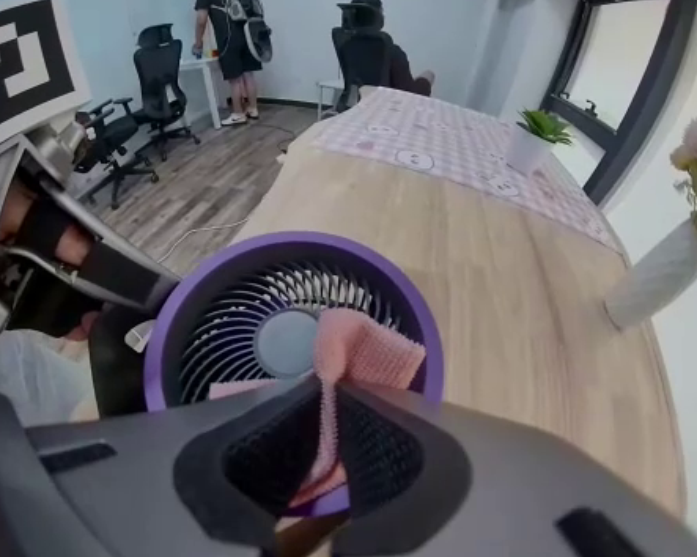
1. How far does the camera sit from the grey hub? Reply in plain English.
Seen from the camera, the grey hub lies at a depth of 117 millimetres.
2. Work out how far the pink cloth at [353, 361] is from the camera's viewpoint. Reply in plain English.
Looking through the camera, the pink cloth at [353, 361] is about 112 millimetres away.
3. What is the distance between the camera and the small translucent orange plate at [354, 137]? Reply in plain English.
I don't see the small translucent orange plate anywhere in the frame.
